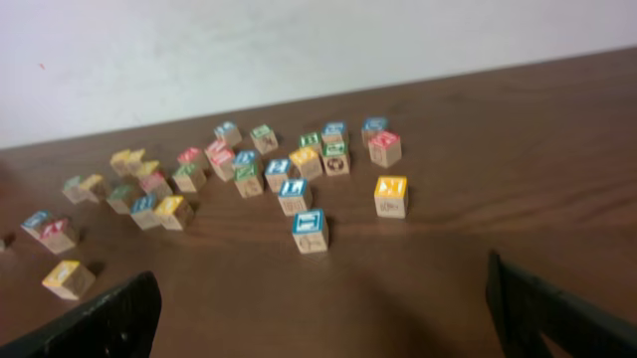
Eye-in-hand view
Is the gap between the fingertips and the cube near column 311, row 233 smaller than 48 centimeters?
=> yep
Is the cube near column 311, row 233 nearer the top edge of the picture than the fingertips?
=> yep
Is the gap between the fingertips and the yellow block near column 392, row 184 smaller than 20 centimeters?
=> nope
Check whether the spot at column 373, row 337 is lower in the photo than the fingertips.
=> yep
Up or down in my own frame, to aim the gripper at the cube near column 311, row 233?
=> down
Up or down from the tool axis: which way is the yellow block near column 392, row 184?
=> down
